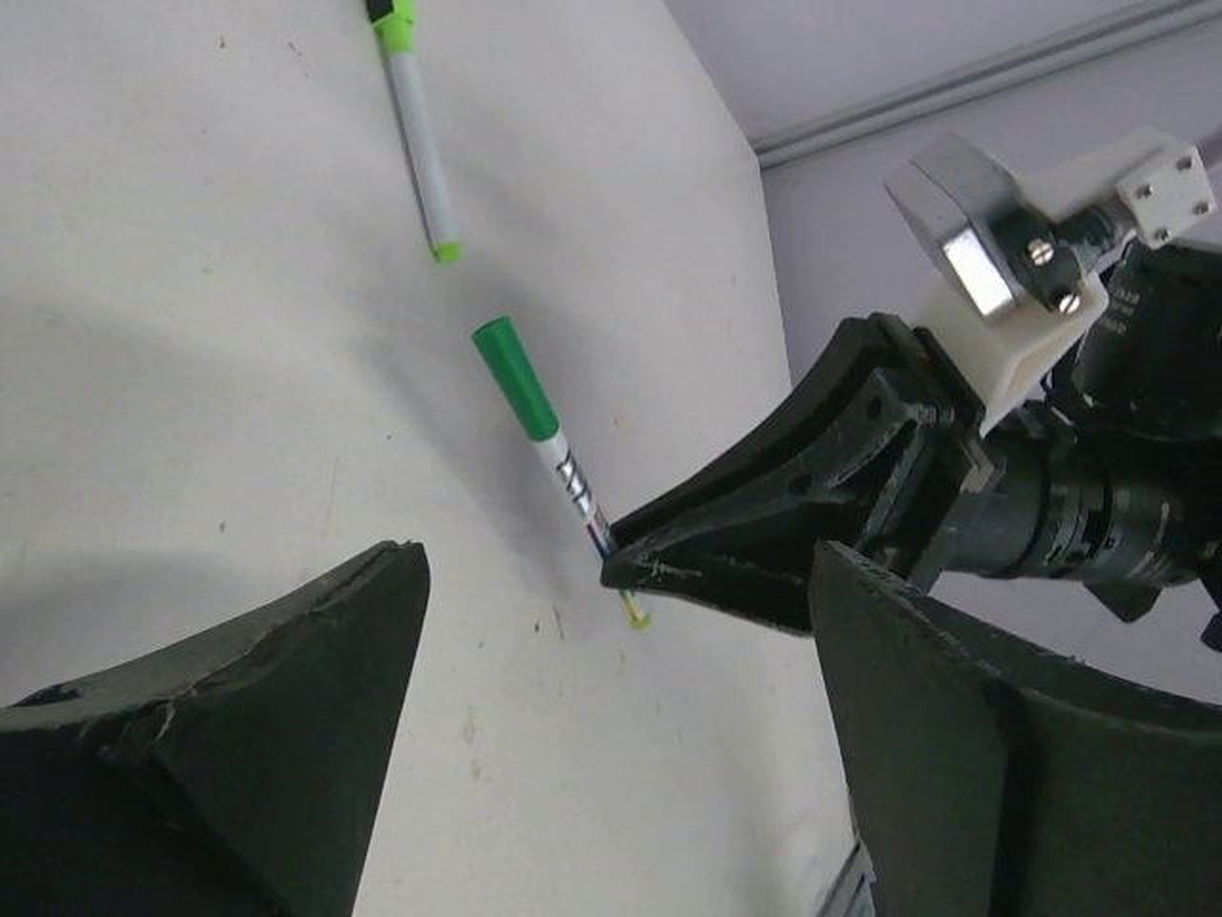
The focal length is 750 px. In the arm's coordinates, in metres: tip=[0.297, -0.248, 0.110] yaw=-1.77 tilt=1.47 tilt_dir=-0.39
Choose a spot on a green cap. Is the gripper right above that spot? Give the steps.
Green cap: pixel (499, 342)
Going straight down, the gripper lands at: (283, 611)
Gap right in the picture ≈ 0.012 m
Gap up in the picture ≈ 0.074 m
Picture right, in the arm's axes = (cos(yaw), sin(yaw)) = (cos(-1.77), sin(-1.77)) = (-0.198, -0.980)
Picture up, in the arm's axes = (-sin(yaw), cos(yaw)) = (0.980, -0.198)
Move = gap right · picture right + gap up · picture up = 0.012 · (-0.198, -0.980) + 0.074 · (0.980, -0.198) = (0.070, -0.026) m
Goal = tip + move = (0.297, -0.248) + (0.070, -0.026) = (0.367, -0.274) m
Length of the move = √(0.070² + (-0.026)²) = 0.075 m
Lined up (within 0.02 m)? 0.075 ≥ 0.02, so no
